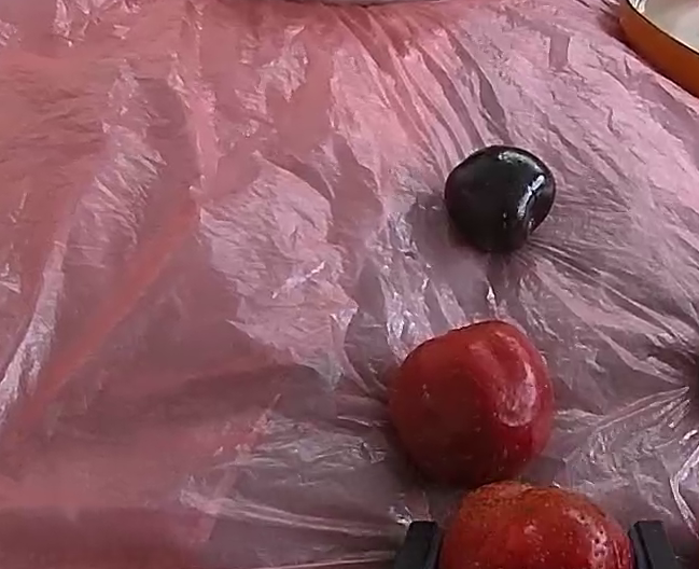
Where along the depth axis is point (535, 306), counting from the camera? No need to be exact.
approx. 157 millimetres

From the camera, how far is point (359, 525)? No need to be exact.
approx. 113 millimetres

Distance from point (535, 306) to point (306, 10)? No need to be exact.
approx. 155 millimetres

